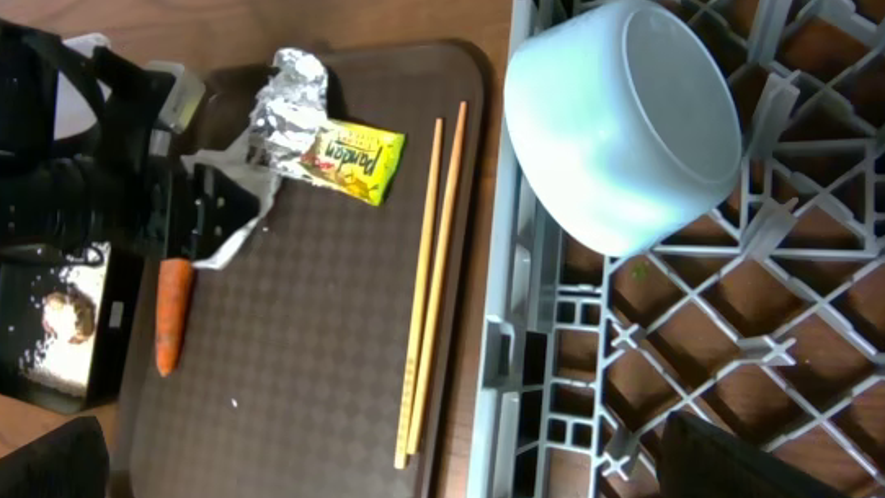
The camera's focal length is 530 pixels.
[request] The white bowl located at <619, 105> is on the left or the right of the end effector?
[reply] Right.
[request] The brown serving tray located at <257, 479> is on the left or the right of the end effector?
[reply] Left.
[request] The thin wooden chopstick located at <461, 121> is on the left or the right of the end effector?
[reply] Right.
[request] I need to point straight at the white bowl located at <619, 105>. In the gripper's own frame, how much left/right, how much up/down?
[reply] 8.7 centimeters to the right, 4.3 centimeters up.
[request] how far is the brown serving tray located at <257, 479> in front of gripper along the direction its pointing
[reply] About 22.5 centimeters.
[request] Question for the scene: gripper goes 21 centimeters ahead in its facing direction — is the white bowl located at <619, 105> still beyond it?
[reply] No.
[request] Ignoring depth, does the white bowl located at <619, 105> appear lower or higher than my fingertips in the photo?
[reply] Higher.
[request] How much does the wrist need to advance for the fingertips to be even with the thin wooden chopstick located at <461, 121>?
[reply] About 30.2 centimeters.
